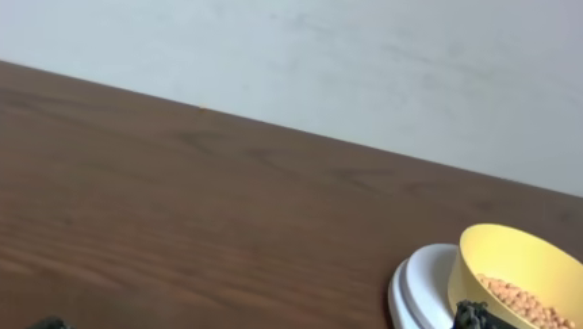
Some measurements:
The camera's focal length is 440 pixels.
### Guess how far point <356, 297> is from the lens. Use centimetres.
36.2 centimetres

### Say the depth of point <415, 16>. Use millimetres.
572 millimetres

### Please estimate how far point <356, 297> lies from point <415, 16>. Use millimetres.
377 millimetres

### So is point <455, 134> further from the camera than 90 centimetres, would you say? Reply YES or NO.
NO

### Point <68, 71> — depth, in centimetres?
56.7 centimetres

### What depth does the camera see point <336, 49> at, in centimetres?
58.3 centimetres

